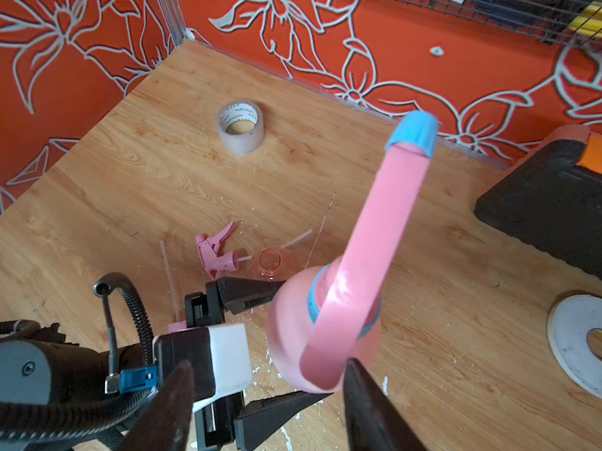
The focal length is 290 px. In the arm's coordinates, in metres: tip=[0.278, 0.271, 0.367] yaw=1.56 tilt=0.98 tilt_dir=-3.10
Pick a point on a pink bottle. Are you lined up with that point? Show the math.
Pink bottle: at (281, 339)
Spot straight below the gripper: (291, 382)
Offset right in the picture ≈ -0.001 m
Offset up in the picture ≈ 0.022 m
Picture right, in the arm's axes = (cos(yaw), sin(yaw)) = (cos(1.56), sin(1.56)) = (0.011, 1.000)
Picture up, in the arm's axes = (-sin(yaw), cos(yaw)) = (-1.000, 0.011)
Move = offset right × picture right + offset up × picture up = -0.001 × (0.011, 1.000) + 0.022 × (-1.000, 0.011) = (-0.022, -0.001) m
New position = tip + move = (0.278, 0.271) + (-0.022, -0.001) = (0.256, 0.270) m
Distance to move = √((-0.022)² + (-0.001)²) = 0.022 m
Lined up (within 0.02 m)? 0.022 ≥ 0.02, so no
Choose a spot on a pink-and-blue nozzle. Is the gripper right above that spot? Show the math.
Pink-and-blue nozzle: at (378, 237)
Spot straight below the gripper: (291, 382)
Offset right in the picture ≈ 0.038 m
Offset up in the picture ≈ 0.038 m
Picture right, in the arm's axes = (cos(yaw), sin(yaw)) = (cos(1.56), sin(1.56)) = (0.011, 1.000)
Picture up, in the arm's axes = (-sin(yaw), cos(yaw)) = (-1.000, 0.011)
Move = offset right × picture right + offset up × picture up = 0.038 × (0.011, 1.000) + 0.038 × (-1.000, 0.011) = (-0.038, 0.038) m
New position = tip + move = (0.278, 0.271) + (-0.038, 0.038) = (0.240, 0.309) m
Distance to move = √((-0.038)² + 0.038²) = 0.054 m
Lined up (within 0.02 m)? 0.054 ≥ 0.02, so no
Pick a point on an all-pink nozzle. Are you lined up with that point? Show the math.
All-pink nozzle: at (217, 253)
Spot straight below the gripper: (291, 382)
Offset right in the picture ≈ -0.118 m
Offset up in the picture ≈ 0.177 m
Picture right, in the arm's axes = (cos(yaw), sin(yaw)) = (cos(1.56), sin(1.56)) = (0.011, 1.000)
Picture up, in the arm's axes = (-sin(yaw), cos(yaw)) = (-1.000, 0.011)
Move = offset right × picture right + offset up × picture up = -0.118 × (0.011, 1.000) + 0.177 × (-1.000, 0.011) = (-0.178, -0.116) m
New position = tip + move = (0.278, 0.271) + (-0.178, -0.116) = (0.100, 0.155) m
Distance to move = √((-0.178)² + (-0.116)²) = 0.212 m
Lined up (within 0.02 m)? 0.212 ≥ 0.02, so no
